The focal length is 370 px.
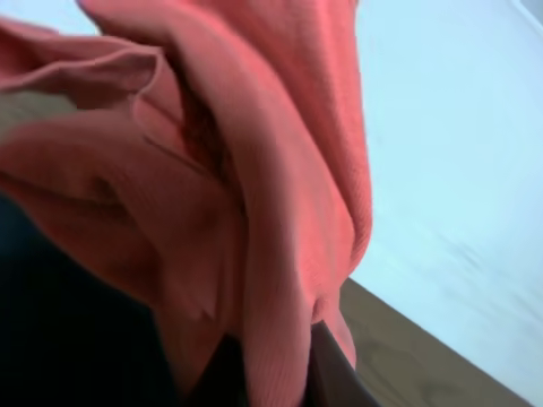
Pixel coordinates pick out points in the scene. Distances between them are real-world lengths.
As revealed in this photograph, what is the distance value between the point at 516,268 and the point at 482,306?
0.083 m

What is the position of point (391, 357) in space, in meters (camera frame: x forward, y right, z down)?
(0.500, 0.166, 0.213)

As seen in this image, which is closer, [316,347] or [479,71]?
[316,347]

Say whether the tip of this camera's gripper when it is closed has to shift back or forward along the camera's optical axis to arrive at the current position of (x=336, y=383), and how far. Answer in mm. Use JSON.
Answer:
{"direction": "back", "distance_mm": 36}

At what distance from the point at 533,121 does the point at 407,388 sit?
1.183 ft

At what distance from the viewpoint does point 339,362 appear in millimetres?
67

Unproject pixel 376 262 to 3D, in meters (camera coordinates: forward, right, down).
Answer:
(0.514, 0.147, 0.084)

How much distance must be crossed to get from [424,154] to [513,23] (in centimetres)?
14.6

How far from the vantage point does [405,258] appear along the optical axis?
0.498 metres

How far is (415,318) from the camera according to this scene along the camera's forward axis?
561mm

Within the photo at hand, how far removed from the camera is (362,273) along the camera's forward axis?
0.532 metres

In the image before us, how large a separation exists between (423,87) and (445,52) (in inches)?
1.47

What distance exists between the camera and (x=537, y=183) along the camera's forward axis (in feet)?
1.322

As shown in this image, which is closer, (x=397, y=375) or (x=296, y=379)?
(x=296, y=379)

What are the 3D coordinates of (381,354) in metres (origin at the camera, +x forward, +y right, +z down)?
(0.491, 0.149, 0.204)

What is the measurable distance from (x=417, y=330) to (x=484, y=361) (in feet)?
0.410

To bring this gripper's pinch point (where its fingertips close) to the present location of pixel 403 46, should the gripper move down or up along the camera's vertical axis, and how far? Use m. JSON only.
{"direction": "up", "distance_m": 0.190}

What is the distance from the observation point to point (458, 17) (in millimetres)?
339

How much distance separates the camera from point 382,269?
518 millimetres

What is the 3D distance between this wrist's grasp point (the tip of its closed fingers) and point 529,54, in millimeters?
388

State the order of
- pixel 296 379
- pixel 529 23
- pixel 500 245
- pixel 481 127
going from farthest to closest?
pixel 500 245, pixel 481 127, pixel 529 23, pixel 296 379

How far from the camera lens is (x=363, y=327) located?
50.1 centimetres

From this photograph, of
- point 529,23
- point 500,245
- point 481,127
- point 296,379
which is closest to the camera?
point 296,379

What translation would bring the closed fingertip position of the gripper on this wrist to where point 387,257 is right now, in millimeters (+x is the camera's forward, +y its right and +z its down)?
(409, 159, 40)

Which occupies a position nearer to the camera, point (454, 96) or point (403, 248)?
point (454, 96)

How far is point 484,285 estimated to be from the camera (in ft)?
1.623

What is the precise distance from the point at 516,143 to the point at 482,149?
0.108 feet
